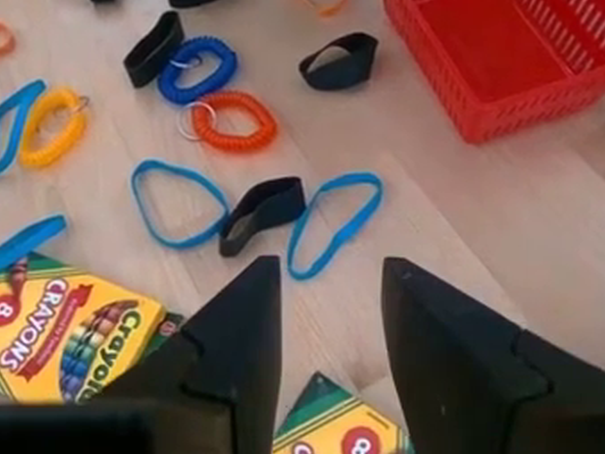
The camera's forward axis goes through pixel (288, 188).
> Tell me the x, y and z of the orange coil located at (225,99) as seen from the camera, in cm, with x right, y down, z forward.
(-3.8, -5.5, 37.9)
